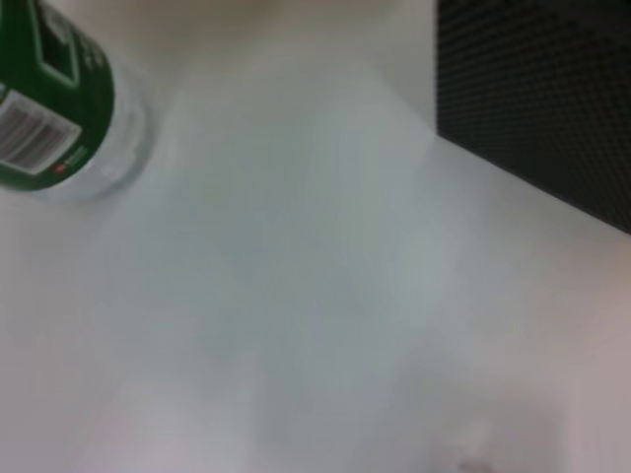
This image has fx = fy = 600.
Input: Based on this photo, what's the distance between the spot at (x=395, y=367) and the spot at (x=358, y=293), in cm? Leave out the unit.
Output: 2.7
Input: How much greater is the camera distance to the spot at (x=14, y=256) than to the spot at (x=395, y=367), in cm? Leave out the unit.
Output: 3.5
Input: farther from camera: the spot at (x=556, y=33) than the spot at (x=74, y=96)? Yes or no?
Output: no
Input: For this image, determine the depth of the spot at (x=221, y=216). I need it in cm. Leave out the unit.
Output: 21.2
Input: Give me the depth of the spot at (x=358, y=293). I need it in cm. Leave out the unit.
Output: 19.8
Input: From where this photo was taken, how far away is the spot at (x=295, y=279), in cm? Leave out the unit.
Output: 20.3
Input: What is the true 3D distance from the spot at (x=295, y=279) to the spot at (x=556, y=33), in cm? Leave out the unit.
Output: 12.1
